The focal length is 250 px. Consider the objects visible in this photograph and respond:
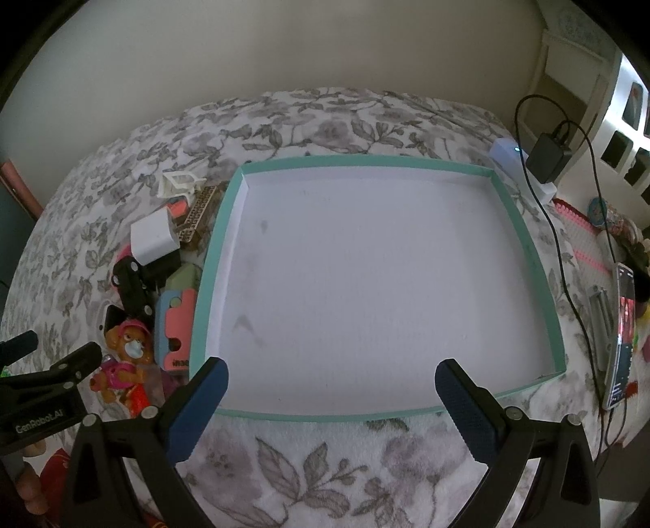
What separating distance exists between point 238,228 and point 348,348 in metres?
0.153

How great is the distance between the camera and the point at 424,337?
7.00 inches

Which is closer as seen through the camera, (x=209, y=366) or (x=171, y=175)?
(x=209, y=366)

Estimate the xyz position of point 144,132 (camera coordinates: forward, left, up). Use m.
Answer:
(0.397, 0.454, 0.379)

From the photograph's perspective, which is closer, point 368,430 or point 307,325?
point 368,430

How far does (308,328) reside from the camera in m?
0.186

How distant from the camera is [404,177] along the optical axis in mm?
247

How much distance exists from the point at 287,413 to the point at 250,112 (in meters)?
0.454

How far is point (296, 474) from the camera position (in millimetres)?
140

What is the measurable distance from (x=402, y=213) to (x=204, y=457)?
278 mm

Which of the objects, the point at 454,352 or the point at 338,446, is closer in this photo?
the point at 338,446

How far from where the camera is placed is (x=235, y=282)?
0.205m

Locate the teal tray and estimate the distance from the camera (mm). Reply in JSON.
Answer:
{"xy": [366, 163], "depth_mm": 234}

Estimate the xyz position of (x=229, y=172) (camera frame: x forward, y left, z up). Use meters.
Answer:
(0.274, 0.126, 0.144)

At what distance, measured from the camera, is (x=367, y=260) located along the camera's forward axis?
0.207 metres

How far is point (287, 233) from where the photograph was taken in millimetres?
223

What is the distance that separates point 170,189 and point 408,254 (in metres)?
0.257

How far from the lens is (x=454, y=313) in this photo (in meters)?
0.184
